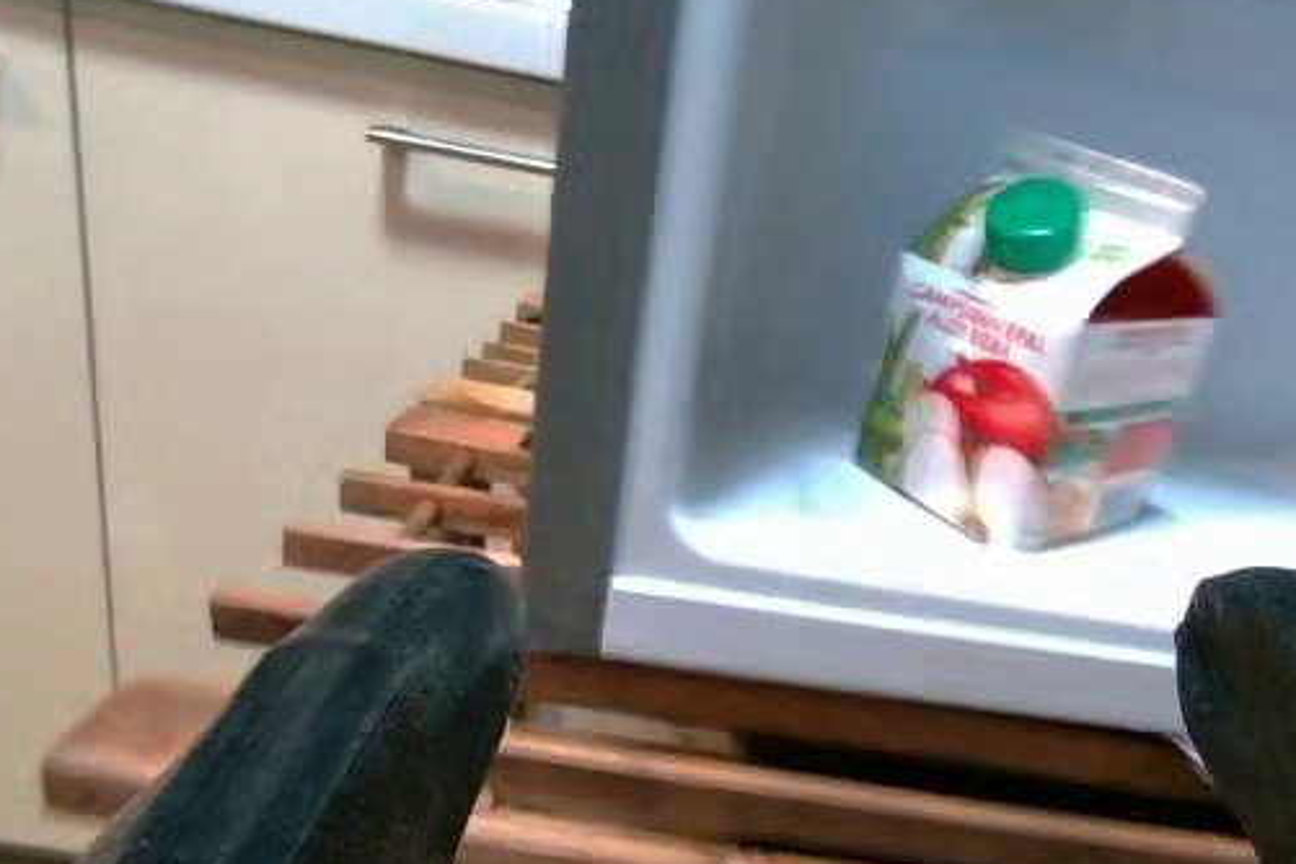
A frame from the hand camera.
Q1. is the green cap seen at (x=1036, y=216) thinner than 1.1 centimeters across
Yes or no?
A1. no

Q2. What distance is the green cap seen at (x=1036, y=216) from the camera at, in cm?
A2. The depth is 28.5 centimeters.

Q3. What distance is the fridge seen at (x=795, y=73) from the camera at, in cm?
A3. Depth: 36.1 centimeters.

